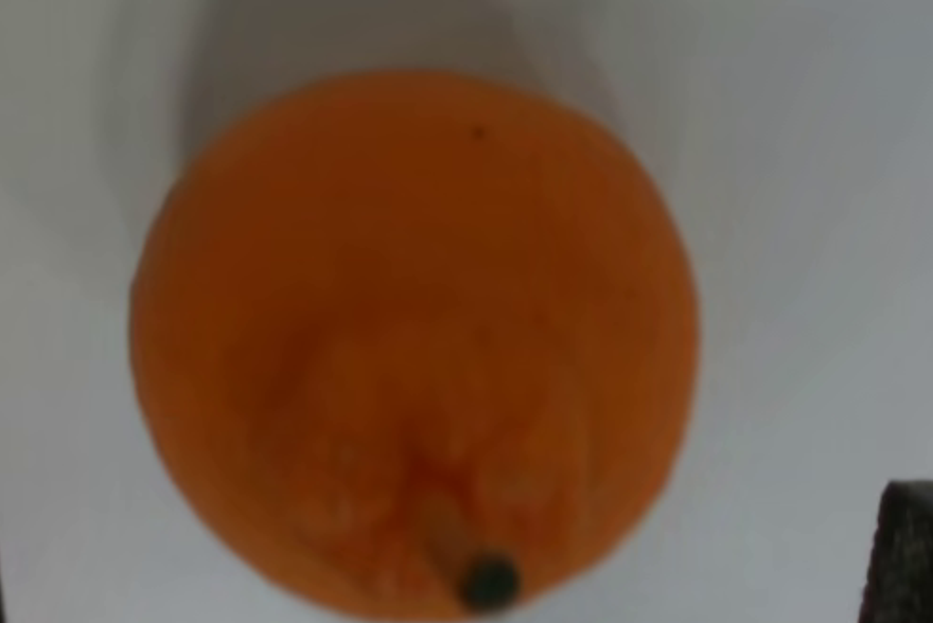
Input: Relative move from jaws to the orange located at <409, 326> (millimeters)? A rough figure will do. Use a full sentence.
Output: The displacement from the fingertips to the orange located at <409, 326> in the end-effector frame is 2 millimeters left, 16 millimeters up and 26 millimeters forward.
